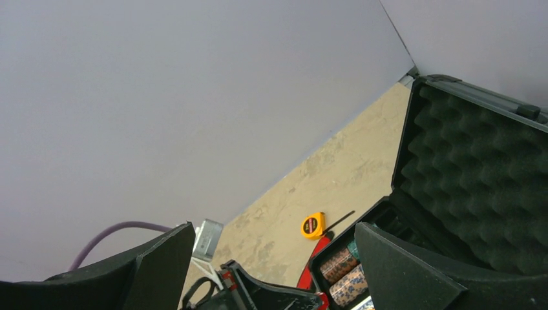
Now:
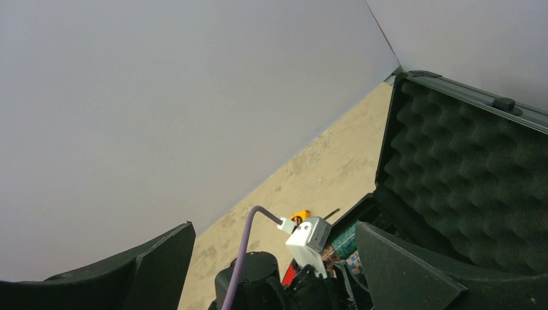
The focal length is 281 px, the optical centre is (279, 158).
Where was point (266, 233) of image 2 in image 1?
[281, 234]
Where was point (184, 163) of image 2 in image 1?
[199, 165]
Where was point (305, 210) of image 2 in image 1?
[320, 211]
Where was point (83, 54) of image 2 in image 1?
[102, 60]
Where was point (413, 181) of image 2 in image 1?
[430, 185]
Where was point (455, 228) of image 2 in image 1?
[475, 234]
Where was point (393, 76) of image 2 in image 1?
[408, 76]
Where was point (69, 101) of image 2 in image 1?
[89, 106]
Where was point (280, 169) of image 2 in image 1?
[294, 170]
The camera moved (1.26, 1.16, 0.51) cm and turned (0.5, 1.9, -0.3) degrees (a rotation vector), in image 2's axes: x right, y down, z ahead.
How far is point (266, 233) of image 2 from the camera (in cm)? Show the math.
Same point in image 1: (281, 234)
Lens distortion: small
Without the rotation = (281, 234) rotated by (-0.5, -1.9, 0.3) degrees = (271, 237)
Disparity in x = 271 - 266 = 5 px, too small to triangulate
Estimated depth ≈ 71.6 cm
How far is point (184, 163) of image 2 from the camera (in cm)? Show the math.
Same point in image 1: (199, 165)
Lens distortion: small
Without the rotation = (199, 165) rotated by (-0.5, -1.9, 0.3) degrees = (189, 167)
Disparity in x = 189 - 184 = 5 px, too small to triangulate
Estimated depth ≈ 76.7 cm
